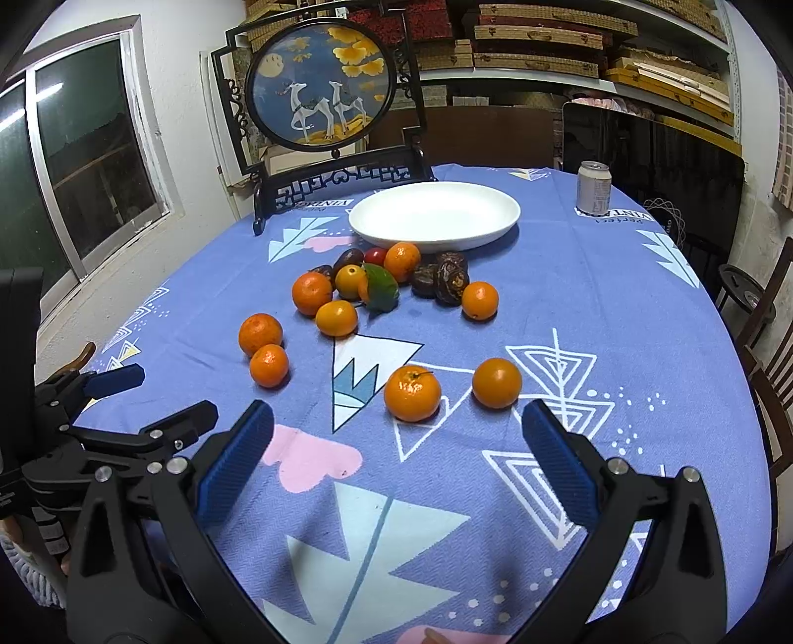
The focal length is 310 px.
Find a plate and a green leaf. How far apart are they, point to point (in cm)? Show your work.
Plate: at (439, 215), depth ≈ 47.4 cm
Green leaf: at (384, 289), depth ≈ 29.5 cm
Difference across the image ≈ 15.8 cm
Depth difference = 47.4 - 29.5 = 17.9 cm
Distance = √(difference across the image² + depth difference²) = √(15.8² + 17.9²) = 23.9 cm
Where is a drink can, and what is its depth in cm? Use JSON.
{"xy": [593, 199], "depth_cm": 42.1}
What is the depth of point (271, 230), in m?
0.535
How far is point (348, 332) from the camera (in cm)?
28.7
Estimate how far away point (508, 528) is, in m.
0.138
